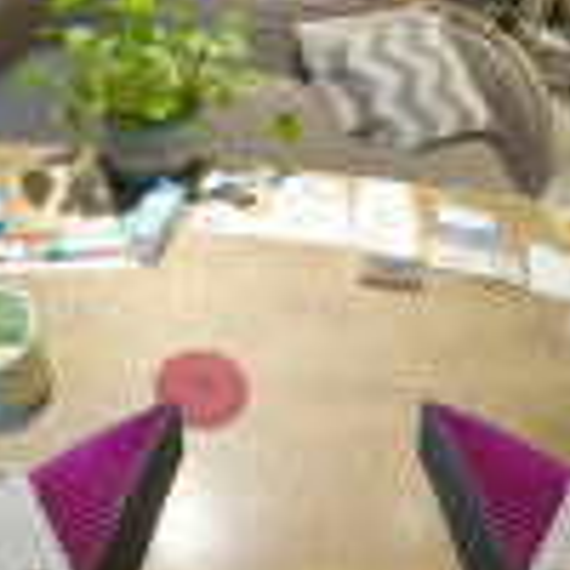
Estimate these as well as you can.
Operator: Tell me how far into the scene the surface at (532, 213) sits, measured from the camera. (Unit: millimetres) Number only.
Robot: 777
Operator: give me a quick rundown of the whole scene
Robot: A light wood tabletop fills most of the view, with two purple-faced gripper fingers reaching in from the bottom. Papers, small boxes and a leafy plant line the far edge, with a red disc and a pale green cup nearer the gripper. Behind the table is a grey sofa with patterned cushions.
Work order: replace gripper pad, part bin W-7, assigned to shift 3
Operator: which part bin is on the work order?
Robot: Bin W-7
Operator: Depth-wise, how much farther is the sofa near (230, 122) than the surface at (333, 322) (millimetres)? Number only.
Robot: 701
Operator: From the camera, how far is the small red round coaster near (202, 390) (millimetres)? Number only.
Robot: 472
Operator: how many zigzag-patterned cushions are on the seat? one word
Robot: One
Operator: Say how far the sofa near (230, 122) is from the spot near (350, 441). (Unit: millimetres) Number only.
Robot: 1009
